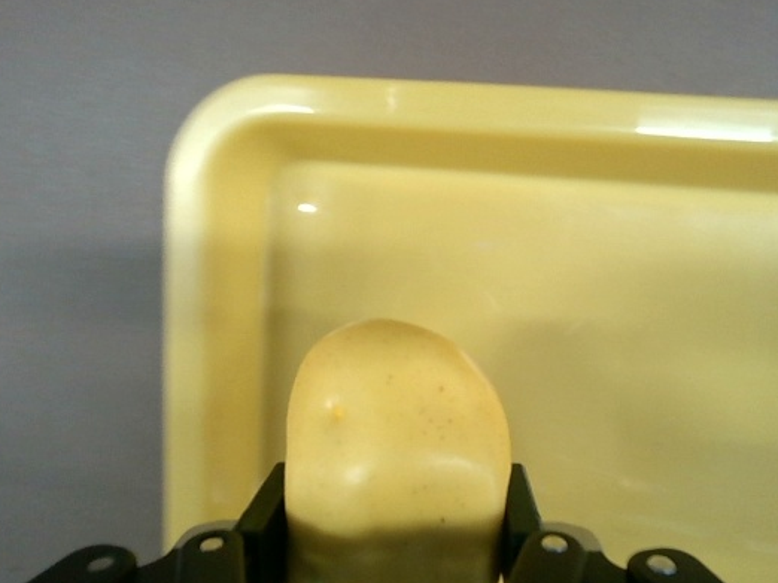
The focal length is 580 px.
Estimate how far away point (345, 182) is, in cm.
21.3
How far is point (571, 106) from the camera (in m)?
0.18
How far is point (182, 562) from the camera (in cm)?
11.1
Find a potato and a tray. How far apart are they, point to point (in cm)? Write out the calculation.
Potato: pixel (395, 431), depth ≈ 11.4 cm
Tray: pixel (671, 275), depth ≈ 20.5 cm
Difference across the image ≈ 9.8 cm
Depth difference = 20.5 - 11.4 = 9.1 cm
Distance = √(difference across the image² + depth difference²) = √(9.8² + 9.1²) = 13.4 cm
